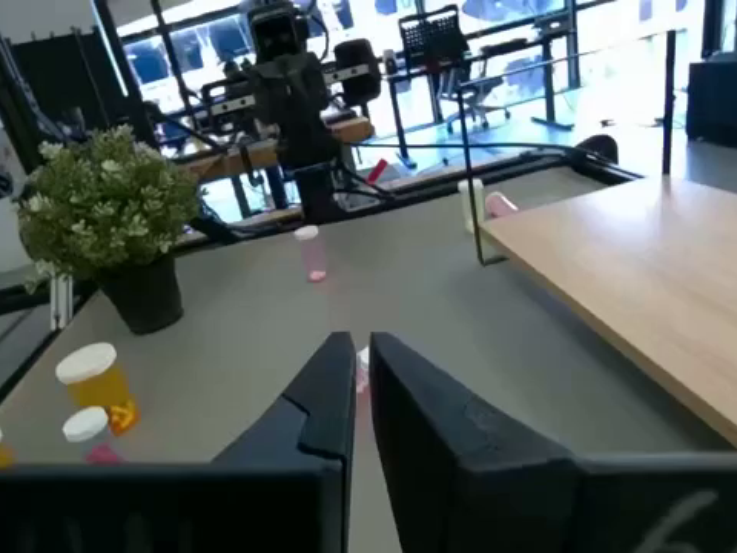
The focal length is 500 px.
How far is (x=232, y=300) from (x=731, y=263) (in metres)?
0.525

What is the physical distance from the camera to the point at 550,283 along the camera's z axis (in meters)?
0.439

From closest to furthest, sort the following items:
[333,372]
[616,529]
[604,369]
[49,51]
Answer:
[616,529] < [333,372] < [604,369] < [49,51]

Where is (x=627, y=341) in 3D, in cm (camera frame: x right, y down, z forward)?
(17.2, 4.4, 35.2)

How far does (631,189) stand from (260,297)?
1.468 ft

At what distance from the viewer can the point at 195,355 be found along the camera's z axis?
1.840 feet

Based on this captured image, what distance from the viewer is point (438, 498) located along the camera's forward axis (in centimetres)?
6.4

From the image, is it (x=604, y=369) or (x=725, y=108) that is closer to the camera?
(x=604, y=369)

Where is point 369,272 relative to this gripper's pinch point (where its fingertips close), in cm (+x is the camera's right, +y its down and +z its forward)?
(-0.1, -2.3, 53.9)

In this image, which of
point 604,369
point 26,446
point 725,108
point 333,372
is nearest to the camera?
point 333,372

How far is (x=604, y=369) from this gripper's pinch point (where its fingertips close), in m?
0.372

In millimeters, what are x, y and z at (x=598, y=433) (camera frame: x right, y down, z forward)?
(161, 111, 370)

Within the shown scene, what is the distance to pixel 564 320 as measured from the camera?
490 millimetres

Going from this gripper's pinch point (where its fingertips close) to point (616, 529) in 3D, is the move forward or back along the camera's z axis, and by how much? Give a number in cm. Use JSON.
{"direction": "back", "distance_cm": 7.1}

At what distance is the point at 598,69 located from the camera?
141.77 inches

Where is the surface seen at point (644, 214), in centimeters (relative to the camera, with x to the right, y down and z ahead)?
(26.3, -6.0, 50.4)

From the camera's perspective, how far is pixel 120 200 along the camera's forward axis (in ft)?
1.773

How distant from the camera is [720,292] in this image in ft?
1.237

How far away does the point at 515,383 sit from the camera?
42.8 centimetres

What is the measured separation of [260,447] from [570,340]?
1.471 ft

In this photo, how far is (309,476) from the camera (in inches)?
1.40

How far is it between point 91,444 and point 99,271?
263 millimetres

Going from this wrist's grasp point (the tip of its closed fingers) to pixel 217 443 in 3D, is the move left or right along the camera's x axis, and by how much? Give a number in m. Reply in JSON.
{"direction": "left", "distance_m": 0.133}

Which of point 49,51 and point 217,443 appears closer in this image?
point 217,443

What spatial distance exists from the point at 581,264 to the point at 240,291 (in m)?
0.425

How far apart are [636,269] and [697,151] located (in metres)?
2.397

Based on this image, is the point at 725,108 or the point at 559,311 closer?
the point at 559,311
